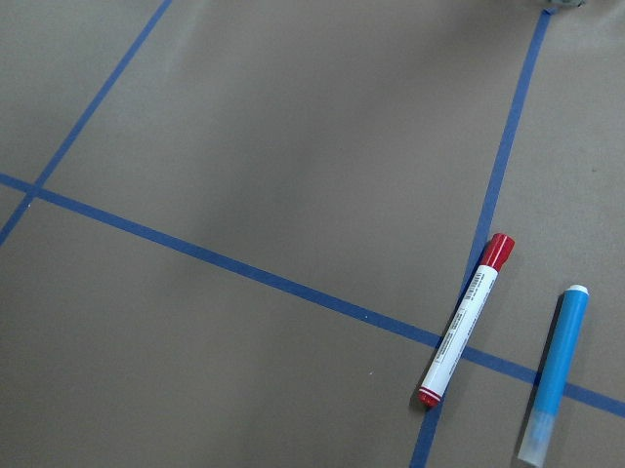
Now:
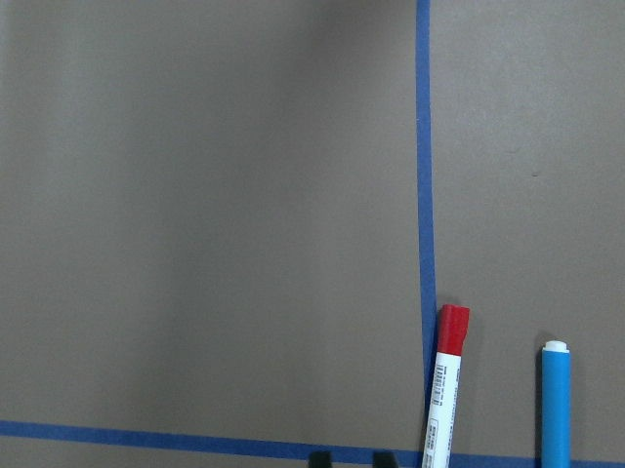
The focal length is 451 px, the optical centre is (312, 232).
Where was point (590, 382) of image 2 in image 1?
[599, 329]
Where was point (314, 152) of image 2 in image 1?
[424, 108]
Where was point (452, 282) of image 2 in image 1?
[505, 224]
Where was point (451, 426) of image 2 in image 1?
[475, 319]
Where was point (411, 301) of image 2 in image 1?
[468, 228]
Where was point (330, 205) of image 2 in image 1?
[425, 146]
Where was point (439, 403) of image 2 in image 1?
[471, 298]
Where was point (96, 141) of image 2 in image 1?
[263, 59]
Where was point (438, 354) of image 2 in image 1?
[480, 266]
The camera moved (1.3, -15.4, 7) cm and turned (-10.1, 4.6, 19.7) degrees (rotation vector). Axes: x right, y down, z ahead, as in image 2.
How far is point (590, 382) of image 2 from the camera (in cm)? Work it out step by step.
In image 1: (599, 329)
Lens distortion: small
Corrected for the turn = (599, 329) rotated by (10.1, -4.6, -19.7) degrees = (552, 156)
Shift in y = 156 − 382 = -226 px
Pixels from centre = 156 − 232 = -76 px
Depth = (focal length × move down − pixels from centre × move ahead) / shift = (451 × (-15.4) − (-76) × 7) / (-226) = (-6945.4 − (-532)) / (-226) = -6413.4 / (-226) = 28.4 cm
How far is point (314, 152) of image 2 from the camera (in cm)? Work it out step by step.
In image 1: (424, 108)
Lens distortion: small
Corrected for the turn = (424, 108) rotated by (10.1, -4.6, -19.7) degrees = (329, -6)
Shift in y = -6 − 152 = -158 px
Pixels from centre = -6 − 232 = -238 px
Depth = (focal length × move down − pixels from centre × move ahead) / shift = (451 × (-15.4) − (-238) × 7) / (-158) = (-6945.4 − (-1666)) / (-158) = -5279.4 / (-158) = 33.4 cm
